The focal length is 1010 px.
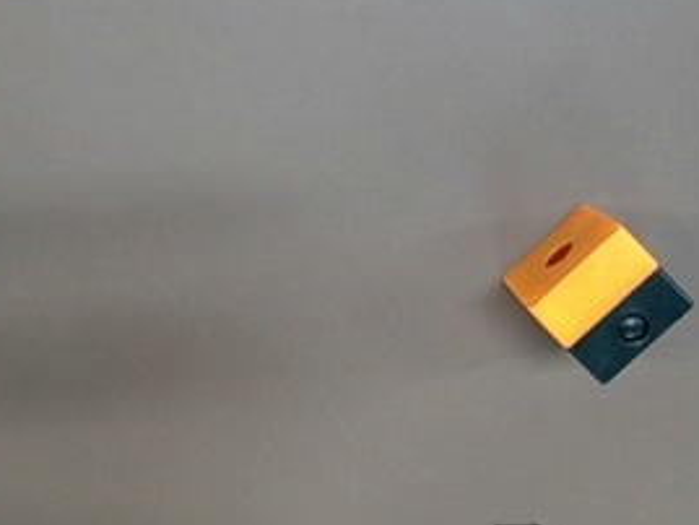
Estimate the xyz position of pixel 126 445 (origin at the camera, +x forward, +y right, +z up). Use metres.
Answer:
(0.676, -0.151, -0.122)

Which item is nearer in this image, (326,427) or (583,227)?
(583,227)

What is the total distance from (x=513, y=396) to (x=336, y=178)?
187 mm

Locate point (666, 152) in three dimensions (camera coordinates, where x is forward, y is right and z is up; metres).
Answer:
(0.650, 0.199, 0.071)

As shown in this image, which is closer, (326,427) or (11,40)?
(11,40)

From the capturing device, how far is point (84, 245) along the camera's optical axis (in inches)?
25.28

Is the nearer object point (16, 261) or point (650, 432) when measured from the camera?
point (16, 261)

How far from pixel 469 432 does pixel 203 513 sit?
0.19 meters

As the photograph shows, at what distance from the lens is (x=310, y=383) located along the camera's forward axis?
0.67 meters

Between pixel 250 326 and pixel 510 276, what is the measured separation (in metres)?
0.17

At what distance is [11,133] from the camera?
0.62m

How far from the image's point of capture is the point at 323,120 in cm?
63.2

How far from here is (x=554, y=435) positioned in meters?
0.69

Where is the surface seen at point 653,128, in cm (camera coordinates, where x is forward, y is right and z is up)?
(64.6, 19.0, 8.5)

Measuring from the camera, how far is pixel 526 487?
2.295ft

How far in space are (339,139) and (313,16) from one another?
0.257 ft

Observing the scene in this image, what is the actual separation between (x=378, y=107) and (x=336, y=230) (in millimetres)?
83

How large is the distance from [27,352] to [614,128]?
406 millimetres

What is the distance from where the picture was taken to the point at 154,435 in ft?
2.22

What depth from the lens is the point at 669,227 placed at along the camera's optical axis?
66.2cm

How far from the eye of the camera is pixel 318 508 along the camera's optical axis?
0.69 m
